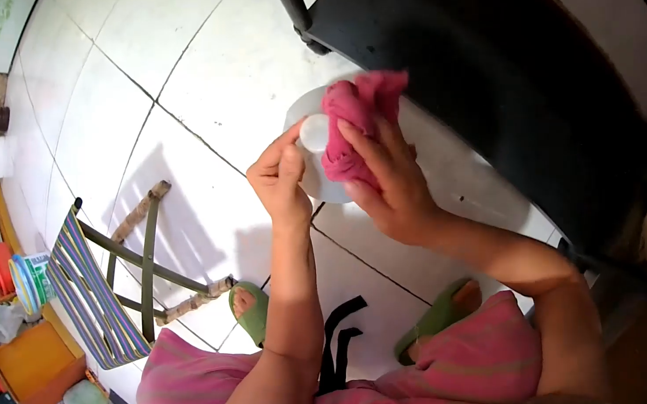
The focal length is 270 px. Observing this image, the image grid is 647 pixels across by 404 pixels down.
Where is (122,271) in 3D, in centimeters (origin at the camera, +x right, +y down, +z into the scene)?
(-64.5, 23.4, 67.1)

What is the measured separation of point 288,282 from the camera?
1.040 feet

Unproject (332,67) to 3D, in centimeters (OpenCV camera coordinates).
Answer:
(1.7, -27.3, 50.5)

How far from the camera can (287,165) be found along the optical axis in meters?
0.25

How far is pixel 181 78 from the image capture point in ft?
1.79

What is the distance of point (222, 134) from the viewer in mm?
555

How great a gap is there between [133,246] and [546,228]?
3.583 ft

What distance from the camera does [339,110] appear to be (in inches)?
9.38

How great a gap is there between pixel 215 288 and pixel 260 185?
0.44 m

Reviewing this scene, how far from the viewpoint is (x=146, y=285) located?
420 millimetres

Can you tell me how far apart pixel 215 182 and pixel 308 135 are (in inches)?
15.87

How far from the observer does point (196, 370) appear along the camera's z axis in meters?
0.28

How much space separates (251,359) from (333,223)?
31.5 centimetres

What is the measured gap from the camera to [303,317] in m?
0.33

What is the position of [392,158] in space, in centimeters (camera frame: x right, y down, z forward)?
(6.6, -4.2, 25.0)

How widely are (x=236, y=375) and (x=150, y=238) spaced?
0.36 meters

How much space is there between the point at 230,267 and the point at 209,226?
0.11 meters

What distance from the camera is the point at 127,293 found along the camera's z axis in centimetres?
68.7
